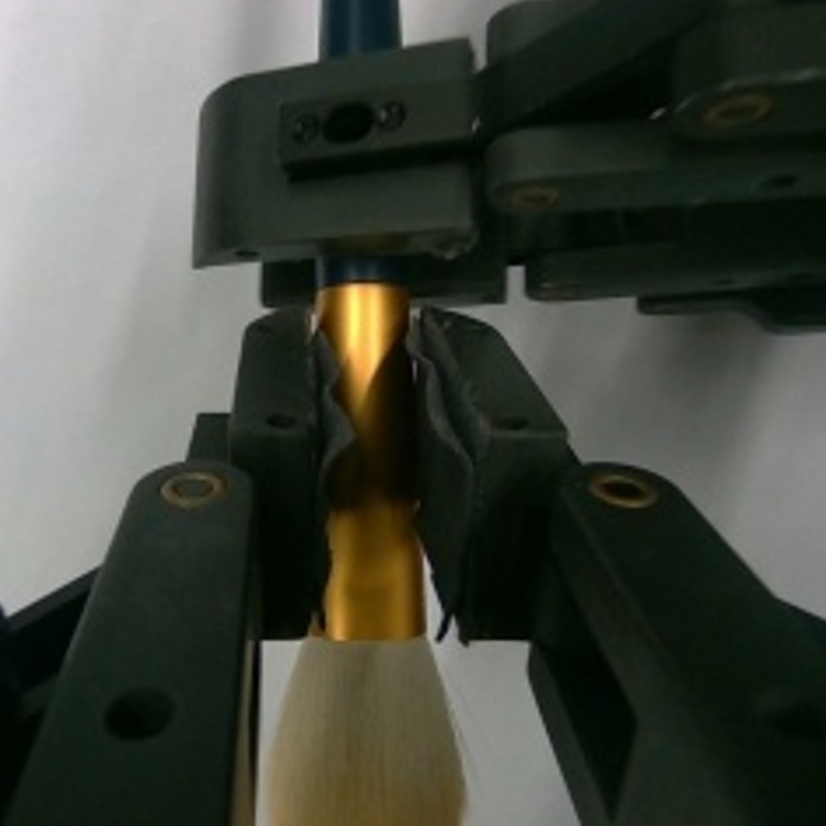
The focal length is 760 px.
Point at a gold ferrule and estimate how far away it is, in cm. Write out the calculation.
Pixel: (372, 589)
Edges: (363, 284), (375, 637)
Size in pixels = √((375 - 363)² + (637 - 284)²) = 353 px
True size ≈ 4.4 cm
Distance from the camera = focal length × true size / size in pixels = 760 × 4.4 / 353 = 9.5 cm
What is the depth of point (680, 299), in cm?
13.2
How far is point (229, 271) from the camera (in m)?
0.172
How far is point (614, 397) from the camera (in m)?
0.169
